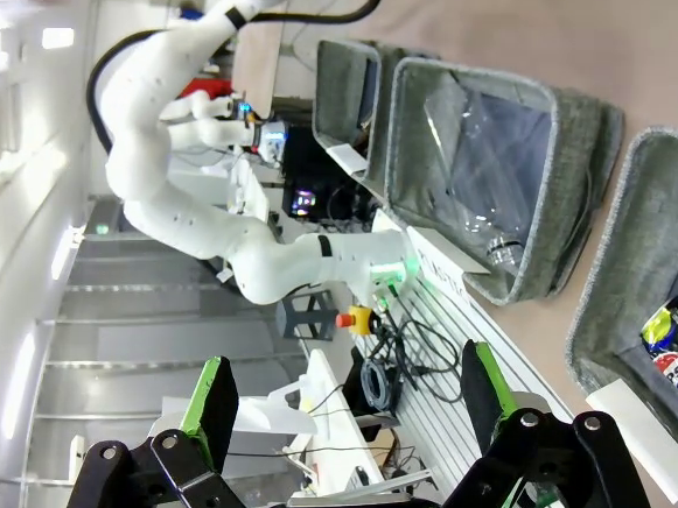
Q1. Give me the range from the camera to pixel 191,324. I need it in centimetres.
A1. 419.7

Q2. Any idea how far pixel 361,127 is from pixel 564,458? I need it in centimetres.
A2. 87.0

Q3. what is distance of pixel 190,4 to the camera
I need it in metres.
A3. 4.733

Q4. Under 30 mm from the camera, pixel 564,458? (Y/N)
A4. N

